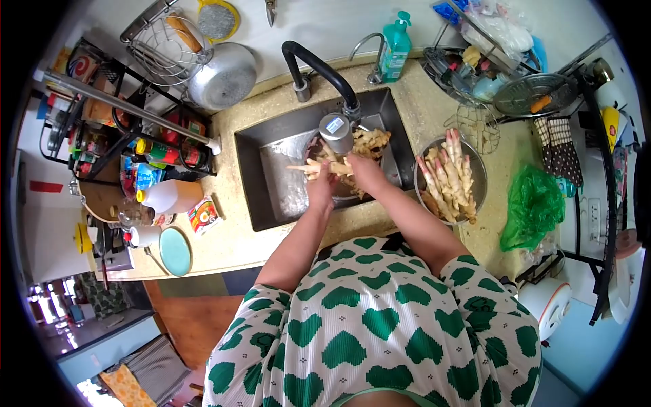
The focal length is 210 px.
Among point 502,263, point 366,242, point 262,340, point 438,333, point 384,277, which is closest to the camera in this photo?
point 438,333

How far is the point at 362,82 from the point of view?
64.1cm

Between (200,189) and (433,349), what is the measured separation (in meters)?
0.77

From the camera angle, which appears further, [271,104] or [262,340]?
[271,104]

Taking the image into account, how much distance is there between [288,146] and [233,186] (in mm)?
324

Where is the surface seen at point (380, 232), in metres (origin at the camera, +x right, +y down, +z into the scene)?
(0.149, 0.117, 0.616)

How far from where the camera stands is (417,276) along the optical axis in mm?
280

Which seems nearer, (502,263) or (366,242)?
(366,242)

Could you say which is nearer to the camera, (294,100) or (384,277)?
(384,277)

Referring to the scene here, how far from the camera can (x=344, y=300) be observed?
24.3 centimetres

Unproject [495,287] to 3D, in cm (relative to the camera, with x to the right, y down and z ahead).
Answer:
(23.2, 13.3, 20.7)

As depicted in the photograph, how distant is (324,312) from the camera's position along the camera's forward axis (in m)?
0.23

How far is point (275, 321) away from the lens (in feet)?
0.83

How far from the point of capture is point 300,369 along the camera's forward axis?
6.24 inches

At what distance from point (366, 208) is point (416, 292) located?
1.288 feet

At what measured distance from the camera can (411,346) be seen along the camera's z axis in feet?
0.55

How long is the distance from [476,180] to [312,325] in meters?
0.75

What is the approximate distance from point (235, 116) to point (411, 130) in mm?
606

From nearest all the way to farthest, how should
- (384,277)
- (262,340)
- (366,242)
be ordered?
(262,340)
(384,277)
(366,242)

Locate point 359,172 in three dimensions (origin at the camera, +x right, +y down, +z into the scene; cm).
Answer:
(6.9, -5.5, 51.9)

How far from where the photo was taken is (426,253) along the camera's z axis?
0.36 metres

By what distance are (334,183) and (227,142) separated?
0.40m

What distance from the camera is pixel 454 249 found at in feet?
1.09
